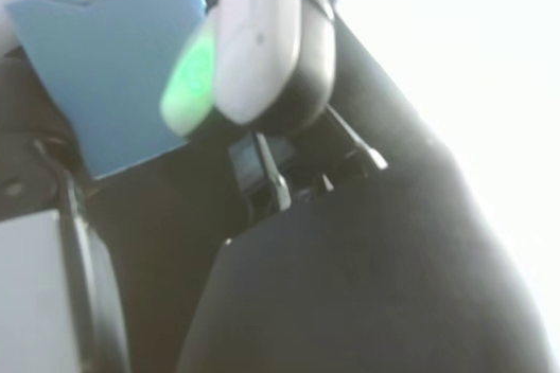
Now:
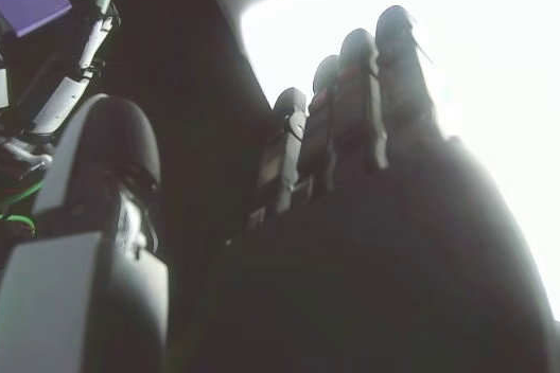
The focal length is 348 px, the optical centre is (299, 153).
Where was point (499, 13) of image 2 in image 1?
[529, 12]
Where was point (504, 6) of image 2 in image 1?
[536, 3]
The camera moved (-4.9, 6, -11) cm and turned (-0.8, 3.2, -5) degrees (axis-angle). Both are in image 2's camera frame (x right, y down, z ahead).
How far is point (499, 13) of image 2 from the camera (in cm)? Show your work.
Match in image 1: (529, 12)
Lens distortion: small
Corrected for the turn = (529, 12) rotated by (0.8, -3.2, 5) degrees = (514, 31)
Shift in y = 31 − 13 = 18 px
Pixels from centre = 31 − 153 = -122 px
Depth = (focal length × move down − pixels from centre × move ahead) ÷ shift = (348 × 6 − (-122) × (-11)) ÷ 18 = (2088 − 1342) ÷ 18 = 746 ÷ 18 = 41.4 cm
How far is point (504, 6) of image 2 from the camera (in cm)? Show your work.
Match in image 1: (536, 3)
Lens distortion: small
Corrected for the turn = (536, 3) rotated by (0.8, -3.2, 5) degrees = (522, 23)
Shift in x = 522 − 504 = 18 px
Pixels from centre = 522 − 299 = 223 px
Depth = (focal length × move right − pixels from centre × move ahead) ÷ shift = (348 × (-4.9) − 223 × (-11)) ÷ 18 = (-1705.2 − (-2453)) ÷ 18 = 747.8 ÷ 18 = 41.5 cm
